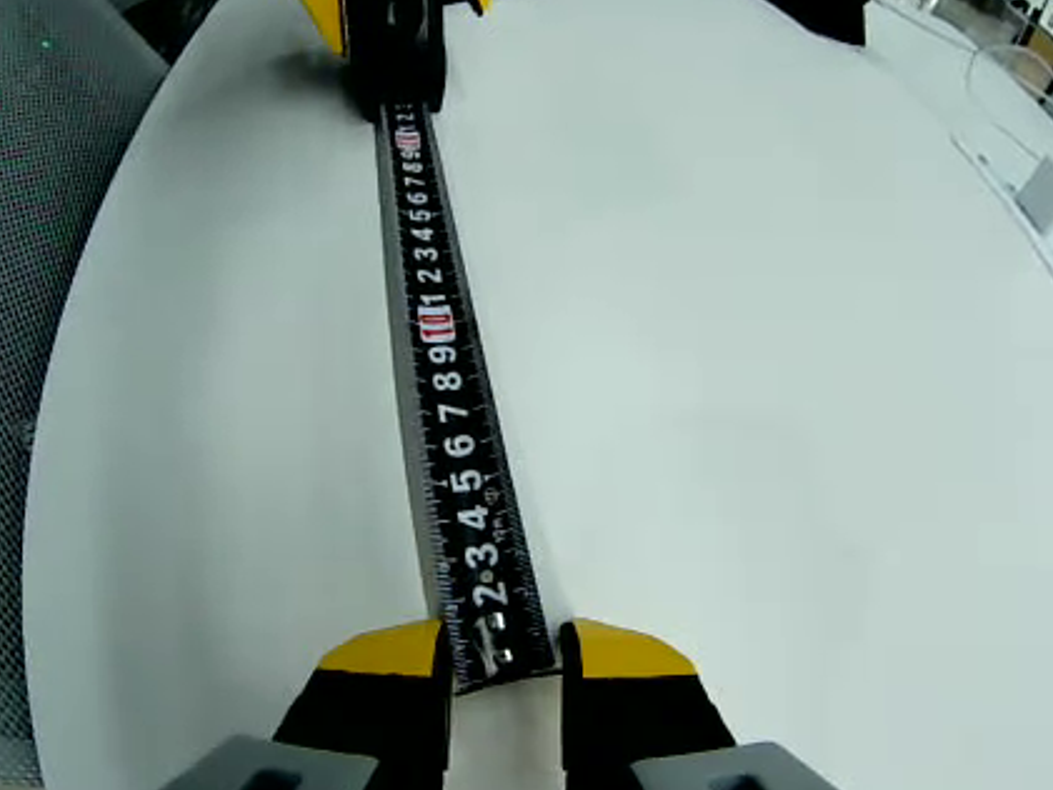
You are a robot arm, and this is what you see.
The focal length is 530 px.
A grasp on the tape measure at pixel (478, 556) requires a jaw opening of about 26 mm.
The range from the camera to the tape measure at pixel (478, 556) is 124 mm.
